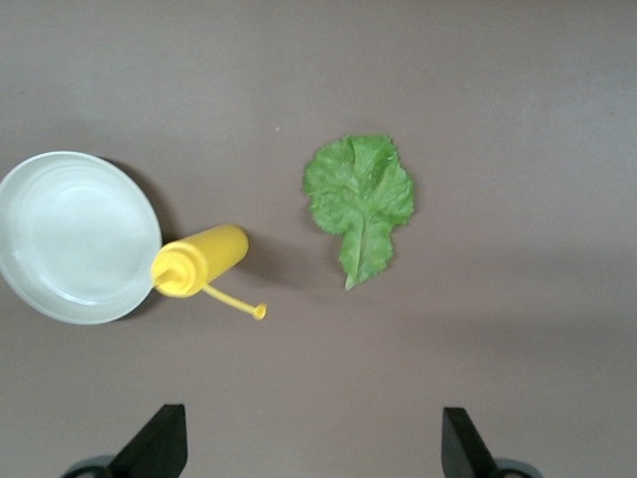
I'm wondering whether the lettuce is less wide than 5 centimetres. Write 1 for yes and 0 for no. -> 0
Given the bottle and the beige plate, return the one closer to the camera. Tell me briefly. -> The bottle is in front.
